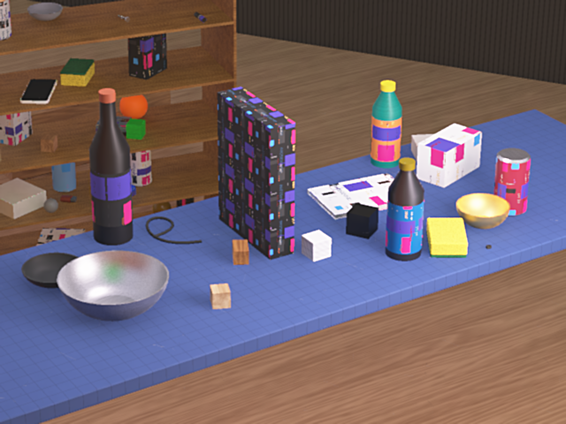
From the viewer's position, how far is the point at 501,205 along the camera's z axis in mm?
3228

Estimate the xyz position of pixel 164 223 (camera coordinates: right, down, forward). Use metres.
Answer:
(-0.230, 0.023, 3.209)

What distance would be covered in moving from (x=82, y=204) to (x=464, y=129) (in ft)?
5.02

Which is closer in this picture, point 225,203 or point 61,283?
point 61,283

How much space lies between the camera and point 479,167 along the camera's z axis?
11.315 ft

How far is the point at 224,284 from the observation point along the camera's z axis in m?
2.93

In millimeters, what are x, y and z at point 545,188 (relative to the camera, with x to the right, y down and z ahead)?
(535, -48, 3361)

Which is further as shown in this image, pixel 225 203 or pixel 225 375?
pixel 225 375

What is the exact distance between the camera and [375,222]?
3.17 meters

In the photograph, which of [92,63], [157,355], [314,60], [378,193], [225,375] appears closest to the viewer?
[157,355]

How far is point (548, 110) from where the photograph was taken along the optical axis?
5.68m

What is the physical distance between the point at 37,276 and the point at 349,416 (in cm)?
122.6

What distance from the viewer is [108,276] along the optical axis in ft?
9.75

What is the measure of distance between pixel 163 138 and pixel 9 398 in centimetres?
202.9

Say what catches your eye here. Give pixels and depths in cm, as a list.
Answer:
- cube [220, 296]: 290.8 cm
- bowl [113, 283]: 296.7 cm

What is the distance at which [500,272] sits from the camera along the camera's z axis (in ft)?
15.26

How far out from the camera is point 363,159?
348.0cm

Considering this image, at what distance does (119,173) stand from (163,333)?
372 mm
